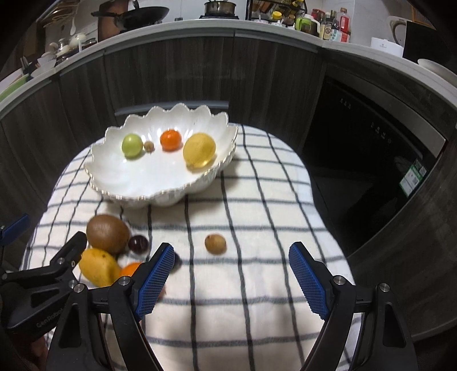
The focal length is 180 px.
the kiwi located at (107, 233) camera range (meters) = 0.177
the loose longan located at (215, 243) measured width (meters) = 0.027
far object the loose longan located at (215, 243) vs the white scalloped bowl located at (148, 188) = white scalloped bowl
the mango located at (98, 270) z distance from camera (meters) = 0.146
